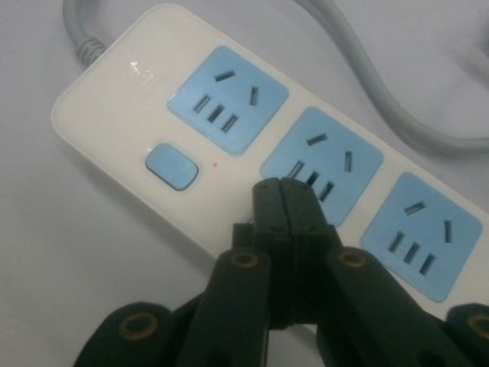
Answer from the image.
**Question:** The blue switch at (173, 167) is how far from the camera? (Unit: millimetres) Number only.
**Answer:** 117

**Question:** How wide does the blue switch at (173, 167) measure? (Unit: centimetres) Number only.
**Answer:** 1.1

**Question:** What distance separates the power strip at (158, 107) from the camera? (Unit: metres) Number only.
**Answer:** 0.122

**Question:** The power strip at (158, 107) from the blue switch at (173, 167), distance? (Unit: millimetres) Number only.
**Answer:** 24

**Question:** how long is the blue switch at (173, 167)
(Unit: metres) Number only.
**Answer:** 0.018

